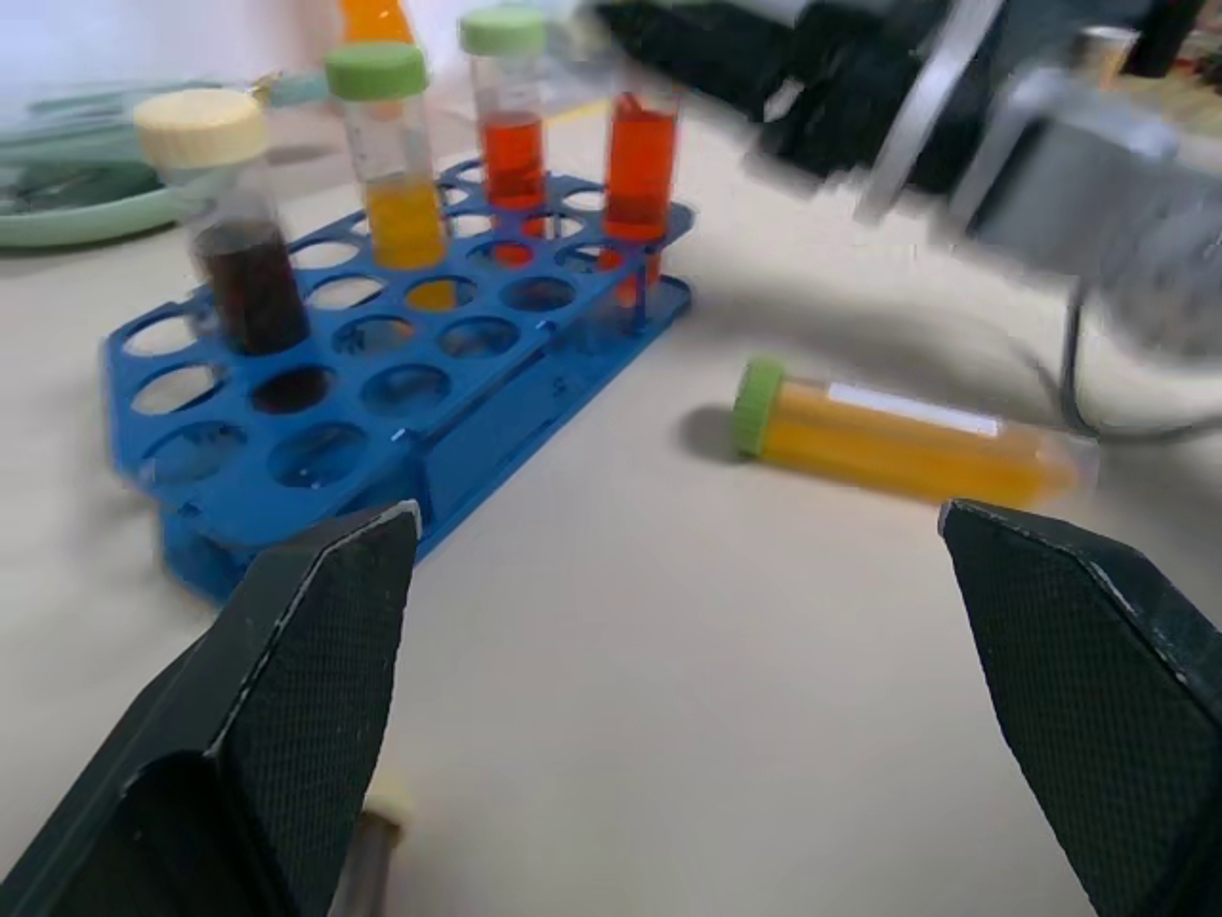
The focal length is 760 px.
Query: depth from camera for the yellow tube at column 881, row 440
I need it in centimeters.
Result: 25.8 centimeters.
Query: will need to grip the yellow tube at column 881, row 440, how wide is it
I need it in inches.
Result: 1.2 inches.
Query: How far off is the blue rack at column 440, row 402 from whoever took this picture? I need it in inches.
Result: 9.5 inches.
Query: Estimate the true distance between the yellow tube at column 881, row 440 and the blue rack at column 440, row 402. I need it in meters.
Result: 0.149 meters.
